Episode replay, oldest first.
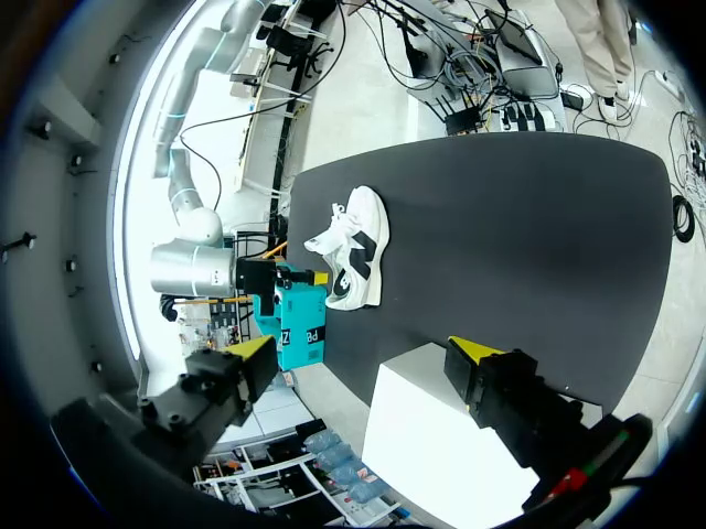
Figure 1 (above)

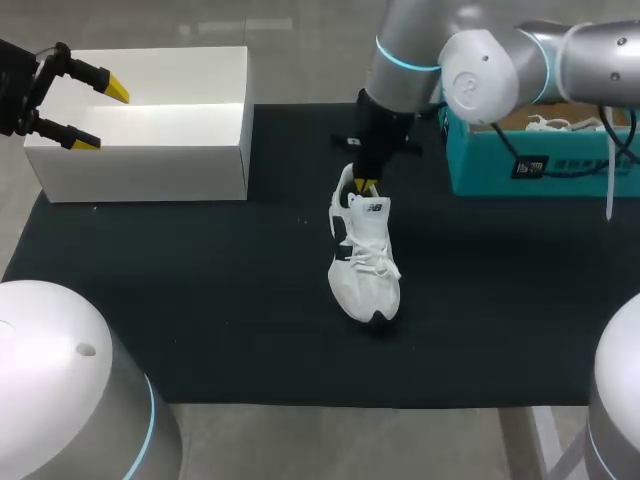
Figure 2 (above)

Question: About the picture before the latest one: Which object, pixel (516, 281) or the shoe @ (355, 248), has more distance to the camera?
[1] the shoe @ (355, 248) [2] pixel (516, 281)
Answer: [1]

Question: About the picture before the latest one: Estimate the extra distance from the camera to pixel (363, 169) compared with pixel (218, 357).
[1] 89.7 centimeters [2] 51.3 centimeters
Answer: [2]

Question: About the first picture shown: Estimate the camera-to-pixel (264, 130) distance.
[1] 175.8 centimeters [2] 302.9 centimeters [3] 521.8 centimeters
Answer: [2]

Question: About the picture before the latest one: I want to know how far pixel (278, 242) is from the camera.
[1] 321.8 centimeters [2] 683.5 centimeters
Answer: [1]

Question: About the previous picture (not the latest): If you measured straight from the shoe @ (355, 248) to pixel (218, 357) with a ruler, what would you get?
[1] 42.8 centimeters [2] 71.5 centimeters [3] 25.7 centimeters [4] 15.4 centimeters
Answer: [1]

